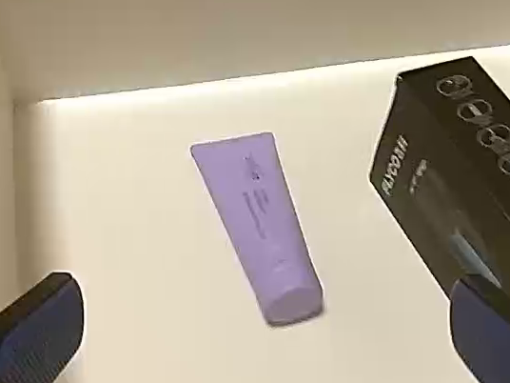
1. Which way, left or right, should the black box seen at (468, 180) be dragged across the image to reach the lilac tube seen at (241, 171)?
Left
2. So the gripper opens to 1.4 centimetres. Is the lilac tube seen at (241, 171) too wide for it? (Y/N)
Y
